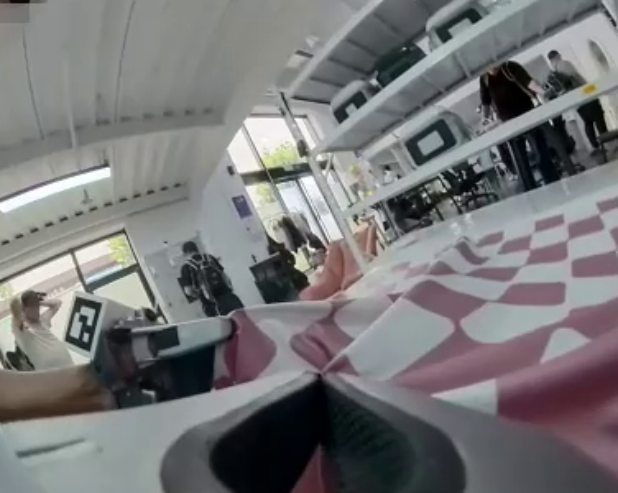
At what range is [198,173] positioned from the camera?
3.972m

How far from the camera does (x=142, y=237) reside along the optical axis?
12.697ft

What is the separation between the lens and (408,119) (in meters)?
1.629

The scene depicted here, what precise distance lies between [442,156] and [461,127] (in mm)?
217

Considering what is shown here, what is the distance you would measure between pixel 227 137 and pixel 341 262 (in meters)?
2.276

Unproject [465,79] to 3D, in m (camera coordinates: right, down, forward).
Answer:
(0.991, -1.079, 1.259)

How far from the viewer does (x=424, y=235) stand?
1493 millimetres

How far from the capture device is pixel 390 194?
132.2 centimetres

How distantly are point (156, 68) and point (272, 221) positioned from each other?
4075 mm

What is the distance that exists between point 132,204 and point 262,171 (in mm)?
3043

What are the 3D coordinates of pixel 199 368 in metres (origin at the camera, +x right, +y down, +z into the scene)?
(-0.116, 0.128, 0.235)

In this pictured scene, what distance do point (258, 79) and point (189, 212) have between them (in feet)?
9.579

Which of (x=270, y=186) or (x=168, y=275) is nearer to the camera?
(x=168, y=275)

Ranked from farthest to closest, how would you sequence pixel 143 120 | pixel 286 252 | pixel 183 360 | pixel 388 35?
1. pixel 286 252
2. pixel 143 120
3. pixel 388 35
4. pixel 183 360

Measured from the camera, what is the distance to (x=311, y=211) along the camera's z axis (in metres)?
6.550

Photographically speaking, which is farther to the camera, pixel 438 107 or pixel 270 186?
pixel 270 186

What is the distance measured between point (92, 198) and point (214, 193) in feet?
7.492

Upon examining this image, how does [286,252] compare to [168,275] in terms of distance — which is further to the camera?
[286,252]

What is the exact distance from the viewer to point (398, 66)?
1167 millimetres

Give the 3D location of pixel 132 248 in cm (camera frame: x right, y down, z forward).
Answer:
(-310.7, 2.9, 389.6)

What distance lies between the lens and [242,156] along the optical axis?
5682mm

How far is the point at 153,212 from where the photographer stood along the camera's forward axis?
4.072 metres

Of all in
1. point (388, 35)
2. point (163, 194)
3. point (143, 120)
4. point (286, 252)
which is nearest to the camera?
point (388, 35)
